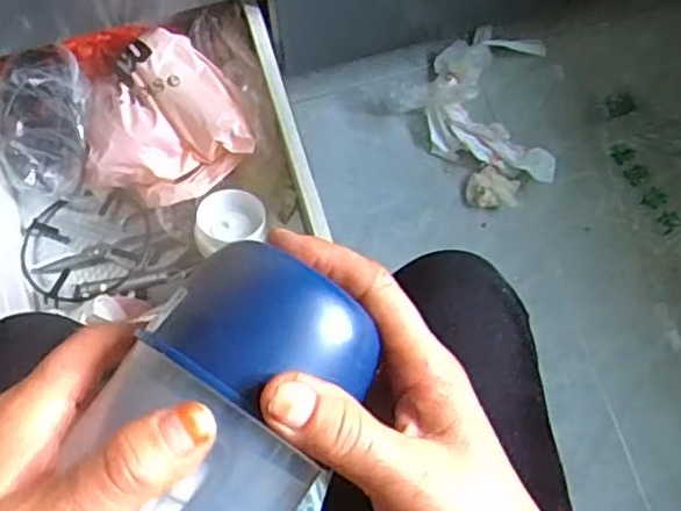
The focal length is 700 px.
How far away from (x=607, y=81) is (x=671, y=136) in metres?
0.133

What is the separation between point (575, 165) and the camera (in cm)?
108.1

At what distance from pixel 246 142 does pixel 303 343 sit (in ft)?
2.014

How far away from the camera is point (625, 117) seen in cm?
109.8

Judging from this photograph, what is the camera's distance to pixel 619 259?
102.7cm

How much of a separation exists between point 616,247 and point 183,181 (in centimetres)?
62.7

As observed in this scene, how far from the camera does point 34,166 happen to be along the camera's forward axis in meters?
0.866

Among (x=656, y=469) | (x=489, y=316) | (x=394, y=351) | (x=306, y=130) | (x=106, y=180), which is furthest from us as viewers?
(x=306, y=130)

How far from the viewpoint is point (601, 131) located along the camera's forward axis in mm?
1105

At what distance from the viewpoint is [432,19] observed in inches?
44.13

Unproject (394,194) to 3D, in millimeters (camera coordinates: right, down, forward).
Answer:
(82, -93, 1070)

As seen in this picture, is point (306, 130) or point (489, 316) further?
point (306, 130)

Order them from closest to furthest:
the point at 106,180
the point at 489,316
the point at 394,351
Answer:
the point at 394,351 → the point at 489,316 → the point at 106,180

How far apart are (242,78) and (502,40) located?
47.2 centimetres

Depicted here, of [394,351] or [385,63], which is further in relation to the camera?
[385,63]

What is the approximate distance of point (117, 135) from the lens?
0.830 metres

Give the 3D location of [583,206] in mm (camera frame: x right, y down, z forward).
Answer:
(365, -74, 1054)

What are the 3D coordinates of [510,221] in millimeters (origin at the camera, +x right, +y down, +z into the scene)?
(255, -51, 1053)

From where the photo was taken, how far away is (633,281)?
1.015m

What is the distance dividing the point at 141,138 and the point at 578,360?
2.129 feet

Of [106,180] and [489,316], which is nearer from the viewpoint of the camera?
[489,316]

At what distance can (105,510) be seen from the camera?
0.209 meters

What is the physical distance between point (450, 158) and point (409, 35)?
215 millimetres
